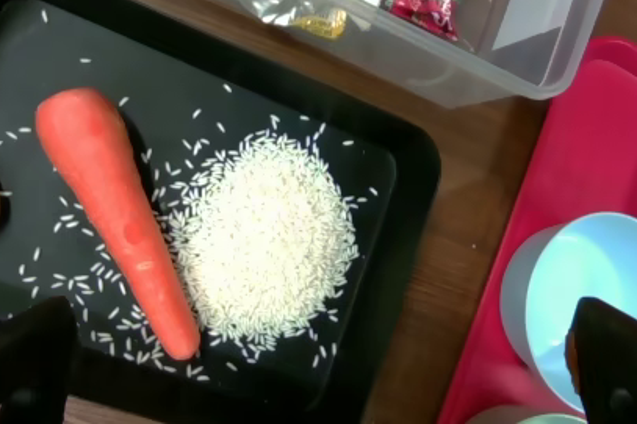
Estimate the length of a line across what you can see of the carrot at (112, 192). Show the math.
Real size ≈ 14.8 cm
Endpoints: (62, 93), (193, 354)
Size in the image = √((193 − 62)² + (354 − 93)²) = 292 px
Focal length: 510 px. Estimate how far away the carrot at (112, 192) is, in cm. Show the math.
Distance = focal length × real size ÷ size in the image = 510 × 14.8 ÷ 292 = 25.8 cm
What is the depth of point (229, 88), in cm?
30.2
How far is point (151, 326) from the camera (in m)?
0.262
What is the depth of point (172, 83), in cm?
29.4
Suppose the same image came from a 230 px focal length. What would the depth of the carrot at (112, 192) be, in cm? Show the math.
Distance = focal length × real size ÷ size in the image = 230 × 14.8 ÷ 292 = 11.7 cm
